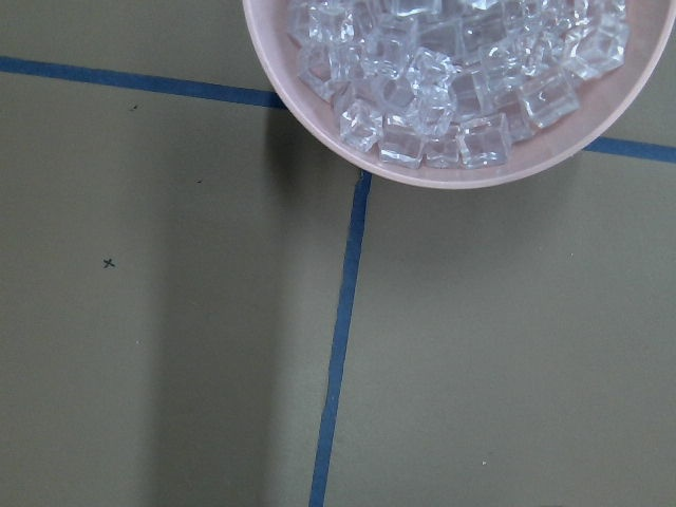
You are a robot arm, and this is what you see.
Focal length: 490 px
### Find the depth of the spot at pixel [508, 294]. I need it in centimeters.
33.2

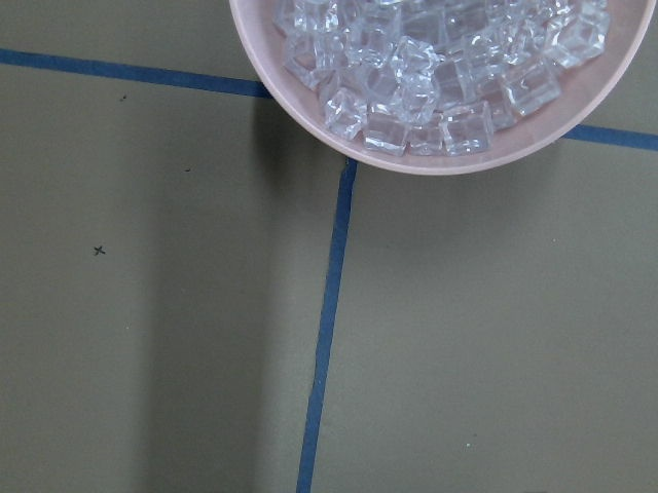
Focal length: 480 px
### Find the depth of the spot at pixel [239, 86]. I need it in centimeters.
32.2

